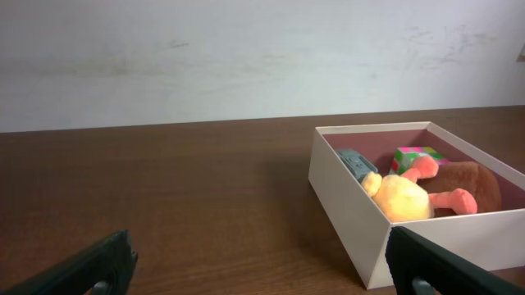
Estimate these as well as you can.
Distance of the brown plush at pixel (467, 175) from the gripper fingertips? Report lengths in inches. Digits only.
12.2

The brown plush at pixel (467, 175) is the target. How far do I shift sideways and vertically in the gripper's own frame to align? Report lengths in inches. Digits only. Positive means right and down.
[9.1, 3.4]

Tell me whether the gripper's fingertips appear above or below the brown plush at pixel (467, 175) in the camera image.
below

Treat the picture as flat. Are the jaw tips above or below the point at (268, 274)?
above

